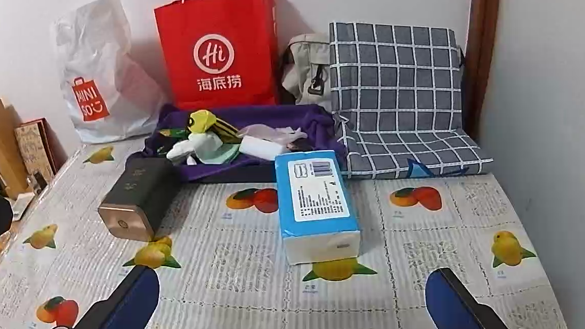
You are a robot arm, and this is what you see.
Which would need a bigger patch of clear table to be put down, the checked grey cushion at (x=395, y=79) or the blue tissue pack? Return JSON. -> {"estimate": "the checked grey cushion"}
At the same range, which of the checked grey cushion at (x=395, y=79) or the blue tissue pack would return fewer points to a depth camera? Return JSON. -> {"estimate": "the blue tissue pack"}
